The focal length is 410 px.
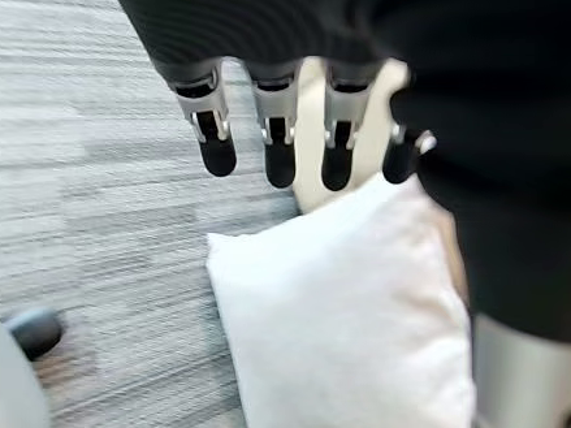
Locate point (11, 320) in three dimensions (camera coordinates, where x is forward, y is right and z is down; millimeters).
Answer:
(587, -363, 145)

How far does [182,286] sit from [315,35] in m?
0.660

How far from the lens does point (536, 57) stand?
43mm

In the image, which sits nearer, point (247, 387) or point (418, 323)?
point (418, 323)

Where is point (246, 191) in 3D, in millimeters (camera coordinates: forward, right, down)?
(801, -74, -41)

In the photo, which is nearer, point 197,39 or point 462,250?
point 462,250

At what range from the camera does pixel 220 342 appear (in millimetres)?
693

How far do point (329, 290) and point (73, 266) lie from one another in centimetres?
39.2

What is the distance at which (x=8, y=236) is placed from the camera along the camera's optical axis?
62.5cm

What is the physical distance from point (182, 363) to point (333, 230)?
1.136ft

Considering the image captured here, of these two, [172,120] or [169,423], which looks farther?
[172,120]

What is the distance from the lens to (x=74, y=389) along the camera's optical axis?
59.3 centimetres

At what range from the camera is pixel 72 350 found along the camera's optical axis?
23.90 inches

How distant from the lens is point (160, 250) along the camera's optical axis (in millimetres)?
701

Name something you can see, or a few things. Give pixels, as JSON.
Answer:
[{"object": "white cushion", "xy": [354, 341]}]

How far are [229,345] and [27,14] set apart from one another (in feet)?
2.059

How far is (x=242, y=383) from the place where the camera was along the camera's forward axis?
669 mm

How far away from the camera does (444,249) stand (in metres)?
0.485
